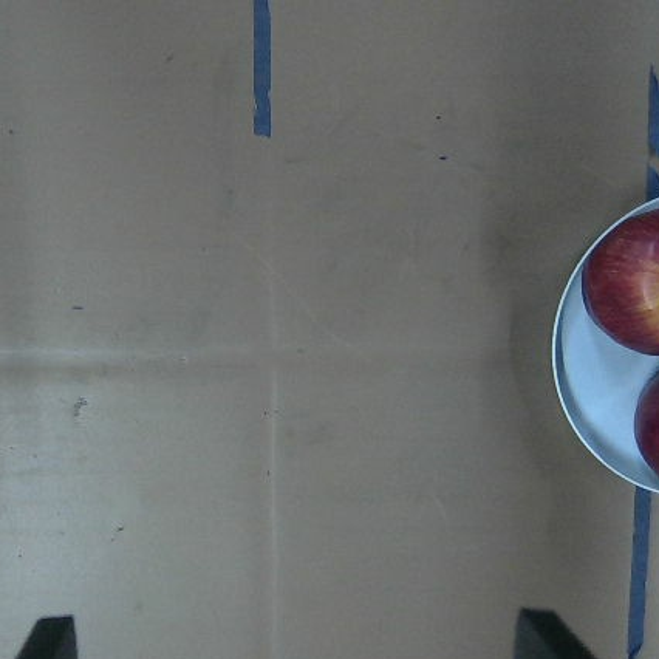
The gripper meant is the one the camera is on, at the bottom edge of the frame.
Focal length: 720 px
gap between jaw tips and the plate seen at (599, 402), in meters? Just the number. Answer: 0.340
